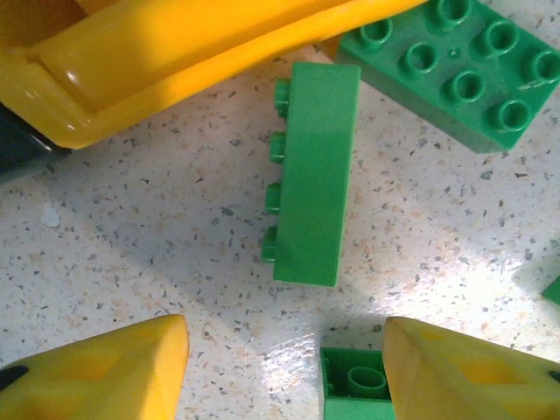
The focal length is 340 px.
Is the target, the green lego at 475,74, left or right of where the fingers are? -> That's right.
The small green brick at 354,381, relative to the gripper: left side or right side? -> Right!
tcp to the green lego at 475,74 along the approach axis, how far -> 0.039 meters along the approach axis.
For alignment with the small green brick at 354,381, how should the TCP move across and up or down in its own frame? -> Move 0.026 meters to the right and 0.038 meters down.
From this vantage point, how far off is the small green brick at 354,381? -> 0.122 meters from the camera.
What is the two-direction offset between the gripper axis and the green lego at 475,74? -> The alignment correction needed for the green lego at 475,74 in the end effector's frame is 0.055 meters to the right and 0.063 meters up.
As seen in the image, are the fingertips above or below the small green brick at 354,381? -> The fingertips appear above the small green brick at 354,381 in the image.
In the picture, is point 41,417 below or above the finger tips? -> Point 41,417 appears below the finger tips in the picture.
